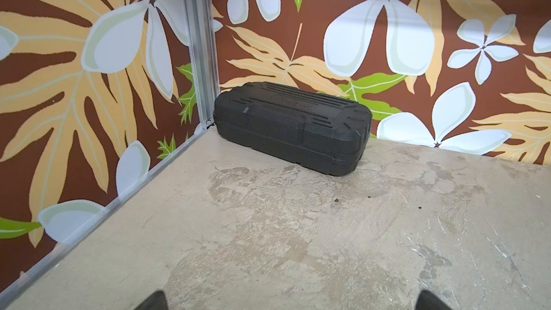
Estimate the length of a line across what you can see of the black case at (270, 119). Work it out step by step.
Actual size ~ 23.8 cm
Edge pixels: (214, 105), (365, 144)
Size in the image = sqrt((365 - 214)**2 + (144 - 105)**2) = 156 px
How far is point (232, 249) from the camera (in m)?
0.253
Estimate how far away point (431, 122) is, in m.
0.475
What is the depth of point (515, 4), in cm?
36.5
